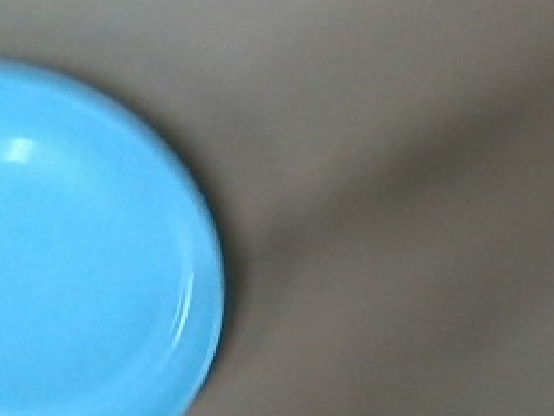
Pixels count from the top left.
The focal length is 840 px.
Checking: how far is the spot at pixel x=173, y=296 from my camera right now (centimeters)? No need to be exact. Answer: 40
How far back from the lens is the spot at pixel x=311, y=296 (centimeters)? No need to be exact. Answer: 41
In the actual world, the spot at pixel x=173, y=296 is how far from the spot at pixel x=518, y=119 (centimeters)? No need to be exact. Answer: 18
what depth is the spot at pixel x=518, y=119 at
Report lengths in centimeters. No need to be exact. Answer: 38
At what distance from the camera does the spot at pixel x=499, y=76 appear (centimeters)? No need to be exact. Answer: 37
